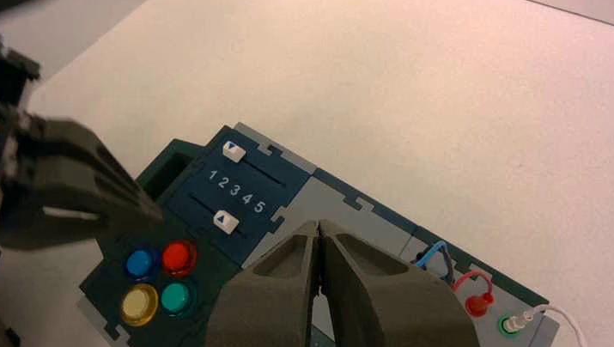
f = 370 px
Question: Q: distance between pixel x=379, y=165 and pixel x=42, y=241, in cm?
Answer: 32.1

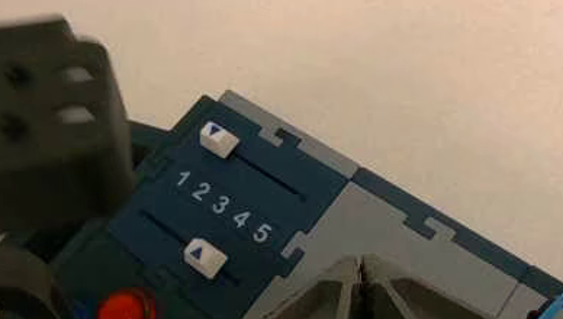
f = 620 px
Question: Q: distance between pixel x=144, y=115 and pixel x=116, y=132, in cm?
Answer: 33.6

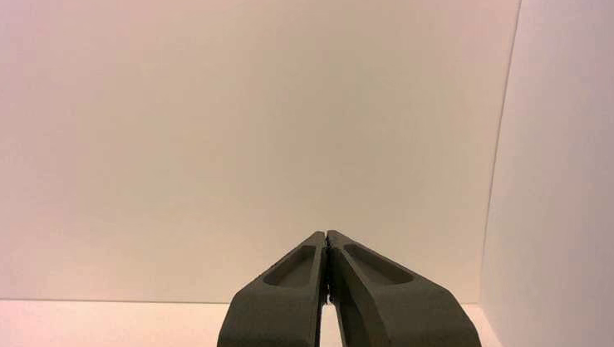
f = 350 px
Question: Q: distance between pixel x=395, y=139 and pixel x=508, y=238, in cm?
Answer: 23.7

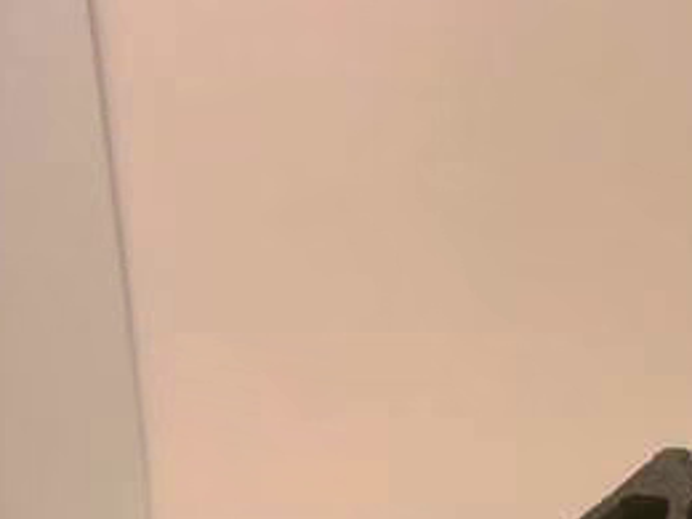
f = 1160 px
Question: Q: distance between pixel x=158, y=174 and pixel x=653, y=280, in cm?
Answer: 26.1

